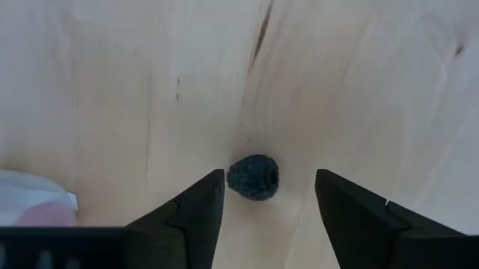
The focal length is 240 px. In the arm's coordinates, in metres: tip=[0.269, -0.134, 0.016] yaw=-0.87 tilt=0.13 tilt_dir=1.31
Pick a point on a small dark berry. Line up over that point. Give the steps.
Small dark berry: pixel (253, 177)
Where the gripper would land: (264, 171)
Gap right in the picture ~ -0.005 m
Gap up in the picture ~ -0.003 m
Picture right, in the arm's axes = (cos(yaw), sin(yaw)) = (cos(-0.87), sin(-0.87)) = (0.645, -0.764)
Picture up, in the arm's axes = (-sin(yaw), cos(yaw)) = (0.764, 0.645)
Move = gap right * picture right + gap up * picture up = -0.005 * (0.645, -0.764) + (-0.003) * (0.764, 0.645) = (-0.006, 0.002) m
Target = tip + move = (0.269, -0.134) + (-0.006, 0.002) = (0.263, -0.132) m
Length of the move = sqrt((-0.006)**2 + 0.002**2) = 0.006 m
Lined up already (within 0.02 m)? 0.006 < 0.02, so yes
